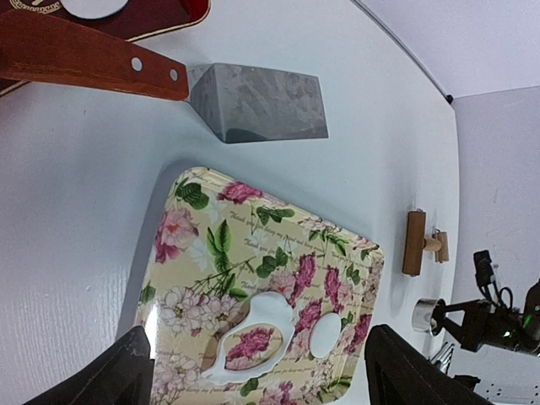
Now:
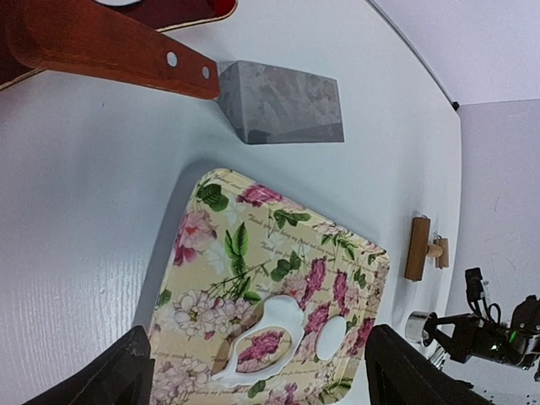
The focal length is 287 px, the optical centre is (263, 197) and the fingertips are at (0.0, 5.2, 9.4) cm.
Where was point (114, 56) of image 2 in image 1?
[78, 64]
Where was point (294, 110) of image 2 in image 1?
[273, 108]
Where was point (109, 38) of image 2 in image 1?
[73, 49]
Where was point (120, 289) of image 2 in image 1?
[105, 287]
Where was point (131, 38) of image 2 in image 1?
[95, 47]
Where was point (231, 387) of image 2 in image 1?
[222, 385]
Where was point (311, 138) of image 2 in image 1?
[293, 135]
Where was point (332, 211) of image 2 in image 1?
[319, 206]
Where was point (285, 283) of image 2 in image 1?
[272, 279]
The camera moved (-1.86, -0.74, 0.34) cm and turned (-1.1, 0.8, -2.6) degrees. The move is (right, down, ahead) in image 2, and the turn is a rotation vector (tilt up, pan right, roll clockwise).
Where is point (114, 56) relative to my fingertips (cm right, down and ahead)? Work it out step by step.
Same point in image 1: (78, 64)
Lens distortion: too large to triangulate
Depth ≈ 8.0 cm
Right of the camera ≈ -5.0 cm
Down from the camera ≈ -4.8 cm
From the fingertips = (right, down, depth) − fingertips = (-5.0, -4.8, 8.0) − (0.0, 5.2, 9.4) = (-5.0, -10.0, -1.4) cm
Between the fingers? no
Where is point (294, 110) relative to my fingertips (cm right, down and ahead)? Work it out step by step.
Same point in image 1: (273, 108)
Lens distortion: small
Corrected for the turn = (273, 108) rotated by (1.1, -0.8, 2.6) degrees = (273, 102)
Shift in x = 273 − 294 = -21 px
Pixels from centre = 273 − 263 = 10 px
Depth = (focal length × move right − pixels from centre × move ahead) / shift = (287 × (-1.86) − 10 × 0.34) / (-21) = (-533.82 − 3.4) / (-21) = -537.22 / (-21) = 25.6 cm
Right of the camera ≈ 2.9 cm
Down from the camera ≈ -8.1 cm
From the fingertips = (right, down, depth) − fingertips = (2.9, -8.1, 25.6) − (0.0, 5.2, 9.4) = (2.9, -13.3, 16.2) cm
Between the fingers? no
